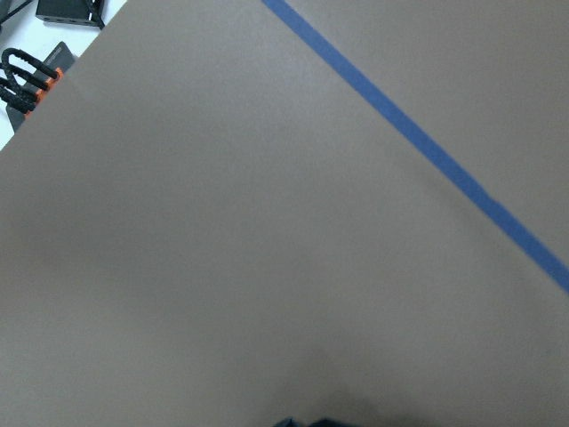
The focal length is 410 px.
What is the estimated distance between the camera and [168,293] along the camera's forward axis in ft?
0.879

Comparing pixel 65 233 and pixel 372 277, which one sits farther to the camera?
pixel 65 233

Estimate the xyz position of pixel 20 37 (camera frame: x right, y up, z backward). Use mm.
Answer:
(-279, 183, -430)

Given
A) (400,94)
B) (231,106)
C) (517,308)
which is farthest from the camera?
(231,106)

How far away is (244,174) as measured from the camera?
266mm

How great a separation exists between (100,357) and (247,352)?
0.348 feet

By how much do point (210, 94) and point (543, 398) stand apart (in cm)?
26.8

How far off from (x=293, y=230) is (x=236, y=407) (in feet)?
0.376

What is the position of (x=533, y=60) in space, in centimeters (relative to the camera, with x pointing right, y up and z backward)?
(14.3, 8.8, -23.6)

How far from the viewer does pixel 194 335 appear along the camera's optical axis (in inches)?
10.27

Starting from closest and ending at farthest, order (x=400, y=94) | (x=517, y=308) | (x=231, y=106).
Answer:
(x=517, y=308) < (x=400, y=94) < (x=231, y=106)

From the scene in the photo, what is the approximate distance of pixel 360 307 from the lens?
9.46 inches

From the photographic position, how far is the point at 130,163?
286 mm

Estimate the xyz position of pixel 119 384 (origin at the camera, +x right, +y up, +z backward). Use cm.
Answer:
(-11.1, -11.5, -27.4)

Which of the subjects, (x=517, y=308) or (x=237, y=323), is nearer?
(x=517, y=308)

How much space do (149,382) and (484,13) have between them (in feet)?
1.012

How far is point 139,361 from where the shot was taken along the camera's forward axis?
10.58 inches

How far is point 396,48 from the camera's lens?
25.3 cm

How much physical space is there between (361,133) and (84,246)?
0.204 m

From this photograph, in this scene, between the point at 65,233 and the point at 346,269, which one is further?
the point at 65,233

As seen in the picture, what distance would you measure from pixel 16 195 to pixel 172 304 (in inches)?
5.96

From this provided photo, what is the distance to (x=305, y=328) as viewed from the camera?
0.805ft

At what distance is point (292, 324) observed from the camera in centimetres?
24.7
